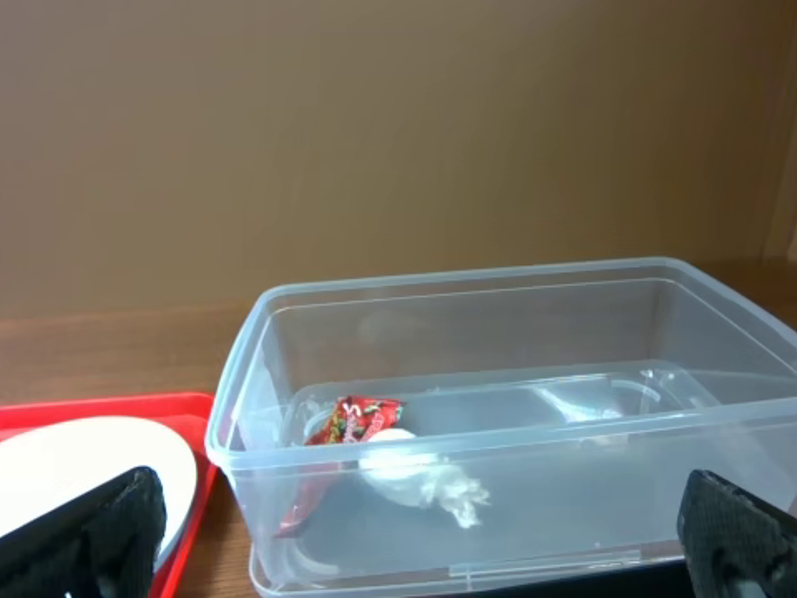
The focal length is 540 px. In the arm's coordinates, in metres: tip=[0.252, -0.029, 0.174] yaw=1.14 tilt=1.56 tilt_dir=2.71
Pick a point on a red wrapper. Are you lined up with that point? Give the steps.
Red wrapper: at (362, 416)
Spot straight below the gripper: below the image
Offset right in the image: about -0.050 m
Offset up in the image: about 0.245 m
Image right, in the arm's axes = (cos(yaw), sin(yaw)) = (cos(1.14), sin(1.14)) = (0.418, 0.909)
Image up, in the arm's axes = (-sin(yaw), cos(yaw)) = (-0.909, 0.418)
Move = offset right * image right + offset up * image up = -0.050 * (0.418, 0.909) + 0.245 * (-0.909, 0.418) = (-0.244, 0.057) m
Target = tip + move = (0.252, -0.029) + (-0.244, 0.057) = (0.008, 0.028) m
Distance to move = sqrt((-0.244)^2 + 0.057^2) = 0.251 m
Lined up (within 0.02 m)? 0.251 >= 0.02, so no
